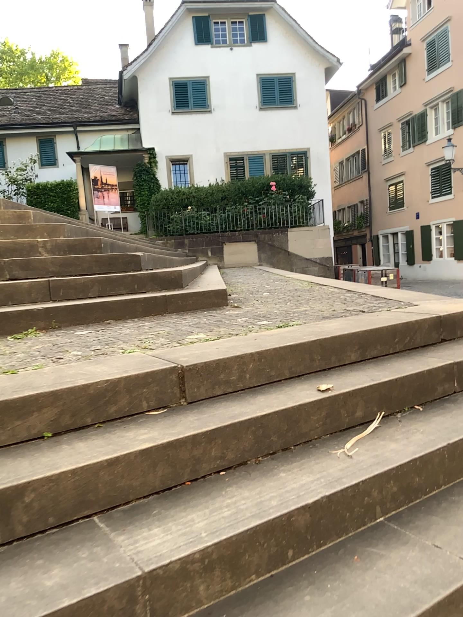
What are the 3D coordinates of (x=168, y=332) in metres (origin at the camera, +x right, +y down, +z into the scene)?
(-0.31, 0.15, 2.56)

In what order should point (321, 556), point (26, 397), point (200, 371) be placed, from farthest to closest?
point (200, 371) > point (26, 397) > point (321, 556)

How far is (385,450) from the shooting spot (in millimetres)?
1707

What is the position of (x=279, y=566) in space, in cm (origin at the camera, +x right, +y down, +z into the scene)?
(13, 69, 135)

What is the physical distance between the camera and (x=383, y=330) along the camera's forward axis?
2.50m

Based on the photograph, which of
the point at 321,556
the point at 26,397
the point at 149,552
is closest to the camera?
the point at 149,552

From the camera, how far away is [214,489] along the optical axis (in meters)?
1.51

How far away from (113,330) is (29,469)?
1379 millimetres

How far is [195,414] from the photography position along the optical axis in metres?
1.75

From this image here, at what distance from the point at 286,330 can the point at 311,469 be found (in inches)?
34.6

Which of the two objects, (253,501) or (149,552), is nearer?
(149,552)

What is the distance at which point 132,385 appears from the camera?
180 centimetres

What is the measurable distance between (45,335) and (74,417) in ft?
3.63

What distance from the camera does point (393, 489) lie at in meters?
1.61

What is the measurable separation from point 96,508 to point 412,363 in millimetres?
1499

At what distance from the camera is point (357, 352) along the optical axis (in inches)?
94.6

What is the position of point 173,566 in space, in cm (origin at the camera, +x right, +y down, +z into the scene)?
(-13, 61, 118)

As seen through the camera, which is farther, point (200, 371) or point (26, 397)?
point (200, 371)

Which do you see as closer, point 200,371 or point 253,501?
point 253,501

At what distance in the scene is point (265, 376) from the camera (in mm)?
2100

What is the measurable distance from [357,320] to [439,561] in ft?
4.46

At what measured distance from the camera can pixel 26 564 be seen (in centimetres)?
120

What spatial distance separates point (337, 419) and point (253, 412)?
401mm
